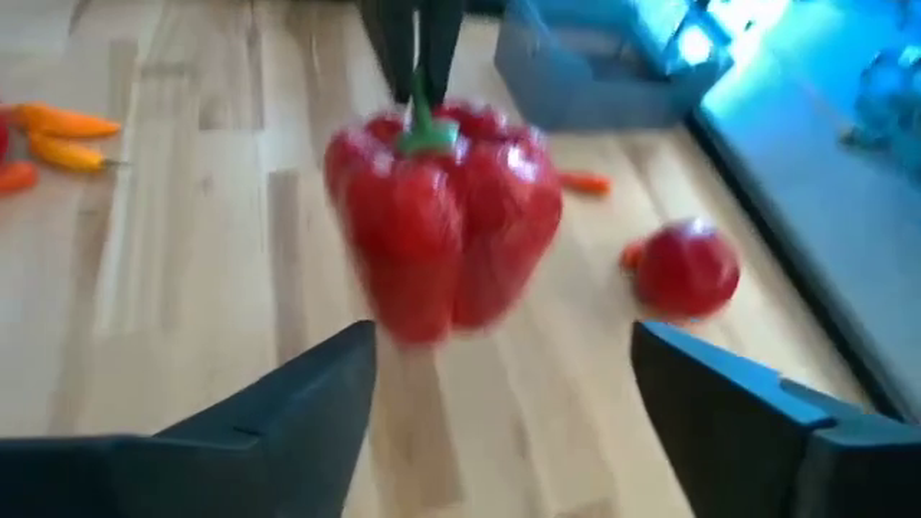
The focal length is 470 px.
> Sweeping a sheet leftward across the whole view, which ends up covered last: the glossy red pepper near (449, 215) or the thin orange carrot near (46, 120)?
the thin orange carrot
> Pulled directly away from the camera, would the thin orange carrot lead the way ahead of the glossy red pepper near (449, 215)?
yes
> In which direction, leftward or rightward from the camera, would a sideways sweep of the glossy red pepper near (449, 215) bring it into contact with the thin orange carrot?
leftward
